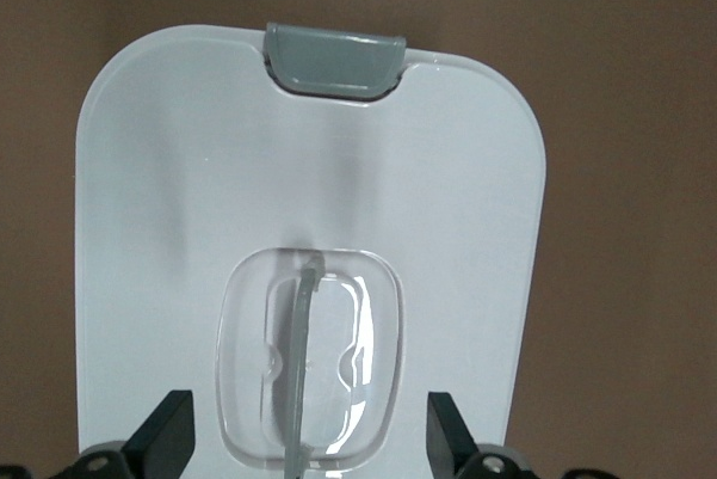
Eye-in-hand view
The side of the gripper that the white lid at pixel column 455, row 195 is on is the right.
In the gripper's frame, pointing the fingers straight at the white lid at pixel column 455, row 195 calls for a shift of 2.7 inches right and 3.2 inches up.
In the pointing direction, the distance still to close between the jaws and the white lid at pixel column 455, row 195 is 3.1 inches.
